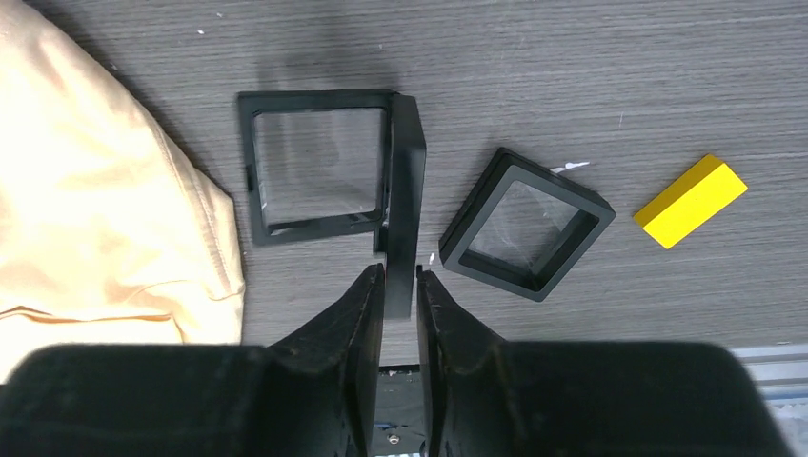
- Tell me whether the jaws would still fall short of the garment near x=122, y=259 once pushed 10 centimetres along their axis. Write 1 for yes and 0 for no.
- 0
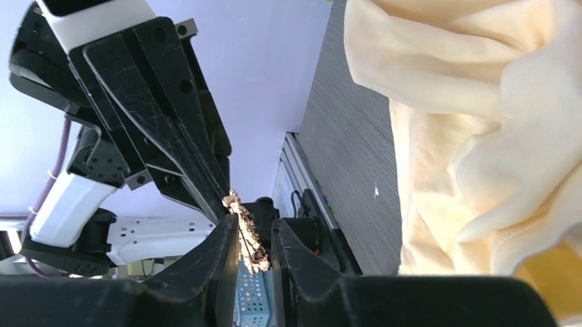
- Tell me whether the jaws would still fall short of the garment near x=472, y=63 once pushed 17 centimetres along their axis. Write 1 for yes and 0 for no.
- 0
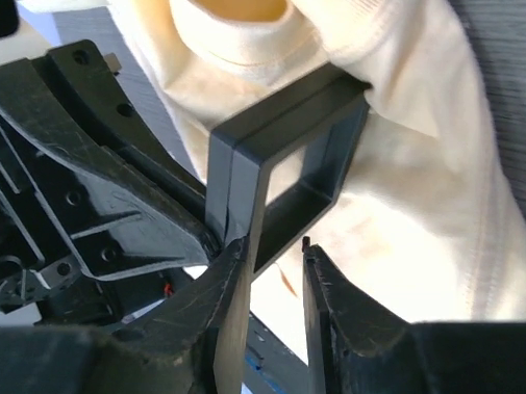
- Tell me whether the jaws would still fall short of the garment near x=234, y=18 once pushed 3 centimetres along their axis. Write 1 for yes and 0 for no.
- 1
